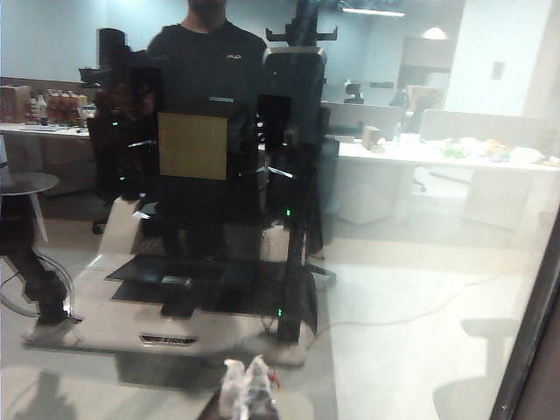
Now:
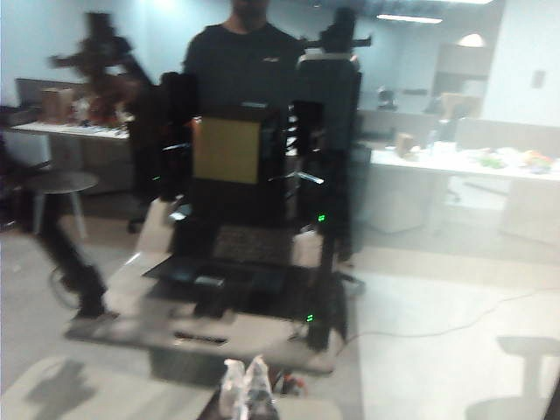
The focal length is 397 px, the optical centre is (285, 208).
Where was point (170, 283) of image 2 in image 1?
[135, 285]
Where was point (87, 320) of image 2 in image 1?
[47, 327]
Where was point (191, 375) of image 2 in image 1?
[160, 377]
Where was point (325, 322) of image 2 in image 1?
[296, 315]
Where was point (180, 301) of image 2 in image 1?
[147, 302]
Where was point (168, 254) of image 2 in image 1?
[133, 254]
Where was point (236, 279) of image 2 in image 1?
[204, 277]
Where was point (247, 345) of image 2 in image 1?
[218, 343]
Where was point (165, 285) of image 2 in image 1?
[131, 287]
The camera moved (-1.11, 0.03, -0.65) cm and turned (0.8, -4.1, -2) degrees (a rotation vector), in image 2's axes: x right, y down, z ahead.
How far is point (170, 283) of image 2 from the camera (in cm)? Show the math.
Match in image 1: (135, 285)
Lens distortion: small
Without the rotation = (135, 285) rotated by (-0.8, 4.1, 2) degrees = (164, 284)
Disparity in x = 164 - 170 = -6 px, too small to triangulate
Estimated depth ≈ 121.5 cm
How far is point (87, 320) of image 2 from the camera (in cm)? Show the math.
Match in image 1: (47, 327)
Lens distortion: small
Without the rotation = (47, 327) rotated by (-0.8, 4.1, 2) degrees = (79, 321)
Disparity in x = 79 - 87 = -8 px, too small to triangulate
Estimated depth ≈ 106.2 cm
